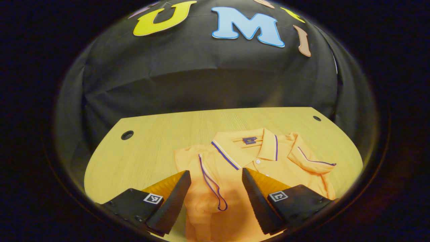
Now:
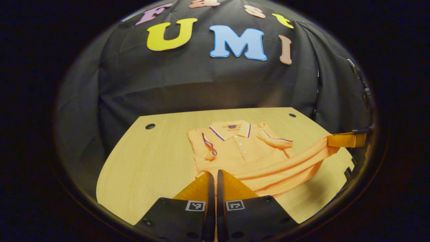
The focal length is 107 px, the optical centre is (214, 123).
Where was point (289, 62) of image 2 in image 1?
[309, 54]
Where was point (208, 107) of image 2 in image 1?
[210, 105]
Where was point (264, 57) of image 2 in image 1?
[282, 44]
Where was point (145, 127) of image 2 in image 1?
[122, 137]
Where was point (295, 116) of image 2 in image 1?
[319, 120]
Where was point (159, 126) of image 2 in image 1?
[139, 135]
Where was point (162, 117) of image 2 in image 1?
[146, 121]
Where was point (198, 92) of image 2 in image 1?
[195, 85]
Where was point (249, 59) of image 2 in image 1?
[264, 44]
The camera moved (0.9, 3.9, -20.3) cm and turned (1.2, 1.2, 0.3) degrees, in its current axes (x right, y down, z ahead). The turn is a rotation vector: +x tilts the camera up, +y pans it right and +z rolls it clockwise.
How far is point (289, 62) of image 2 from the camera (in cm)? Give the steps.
Match in image 1: (309, 54)
Lens distortion: too large to triangulate
Estimated depth ≈ 55.6 cm
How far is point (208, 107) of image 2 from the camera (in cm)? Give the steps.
Match in image 1: (210, 105)
Lens distortion: small
Corrected for the turn = (210, 105) rotated by (-1.2, -1.2, -0.3) degrees = (208, 107)
Shift in x = 208 - 208 = 0 px, too small to triangulate
Estimated depth ≈ 70.6 cm
